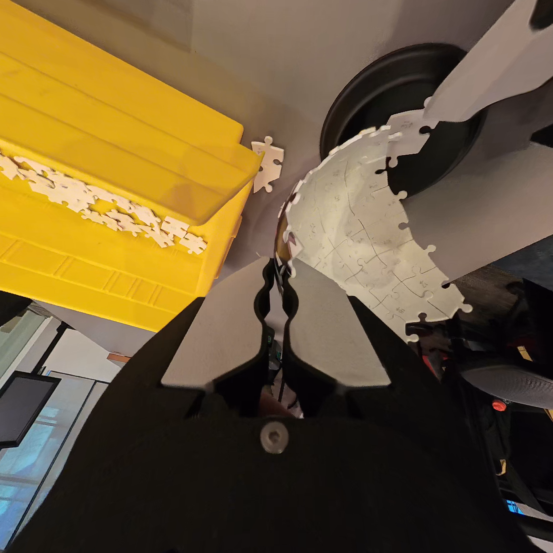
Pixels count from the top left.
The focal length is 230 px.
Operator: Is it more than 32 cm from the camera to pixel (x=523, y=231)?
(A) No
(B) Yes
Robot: (A) No
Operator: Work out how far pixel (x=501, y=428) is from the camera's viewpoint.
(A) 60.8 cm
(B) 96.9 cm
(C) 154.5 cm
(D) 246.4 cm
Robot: (B) 96.9 cm
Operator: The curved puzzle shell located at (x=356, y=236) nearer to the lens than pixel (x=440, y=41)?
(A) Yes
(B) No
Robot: (B) No
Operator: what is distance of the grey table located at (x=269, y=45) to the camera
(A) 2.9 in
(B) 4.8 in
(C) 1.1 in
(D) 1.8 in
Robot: (B) 4.8 in
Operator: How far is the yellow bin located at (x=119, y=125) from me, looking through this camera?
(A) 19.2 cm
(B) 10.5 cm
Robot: (B) 10.5 cm
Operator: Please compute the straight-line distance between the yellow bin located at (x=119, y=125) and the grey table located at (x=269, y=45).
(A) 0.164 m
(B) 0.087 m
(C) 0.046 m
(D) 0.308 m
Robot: (B) 0.087 m
